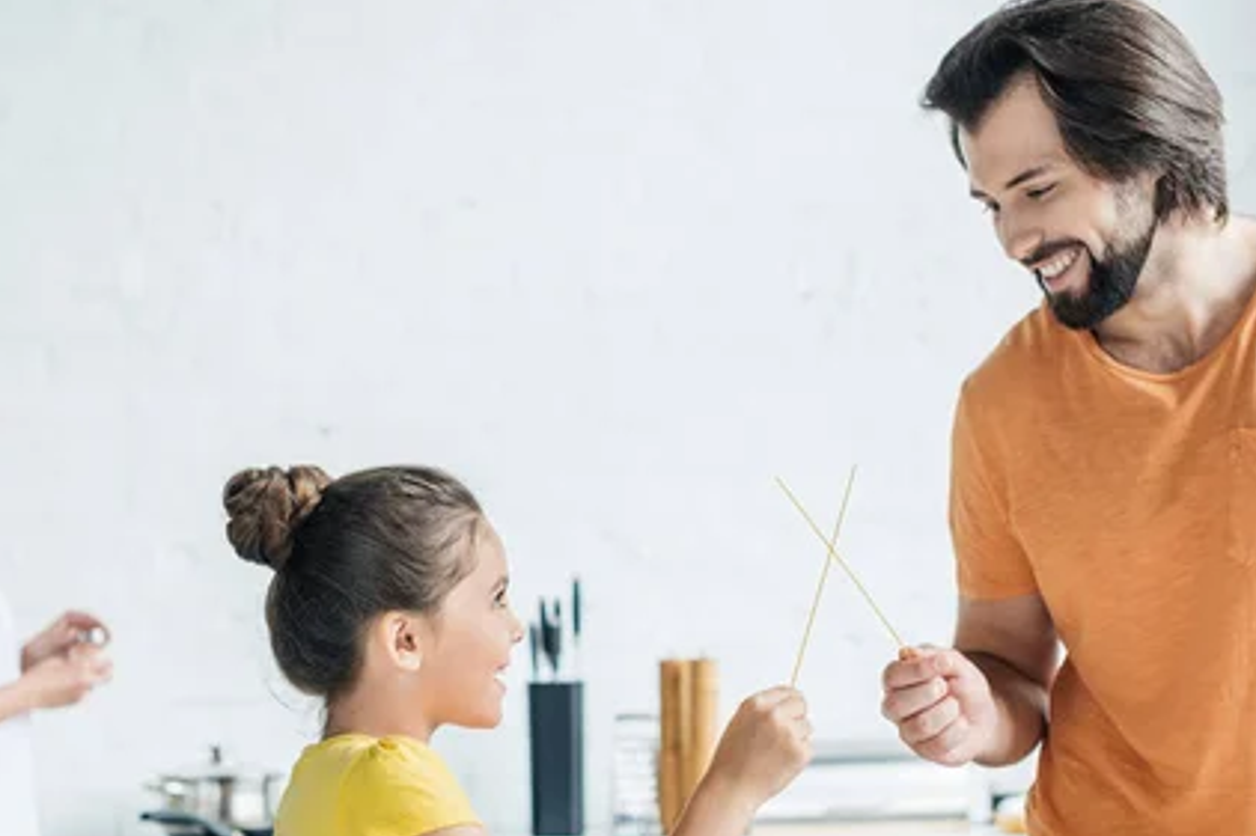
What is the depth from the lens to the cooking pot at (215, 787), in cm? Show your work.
Edge pixels: (150, 779), (276, 810)
Real span parallel to the image plane: about 20.8 cm
Span in pixels = sqrt((276 - 150)^2 + (810 - 779)^2) = 130 px
Focal length: about 2300 px
Distance from the camera = focal length * real span / span in pixels = 2300 * 20.8 / 130 = 368.0 cm
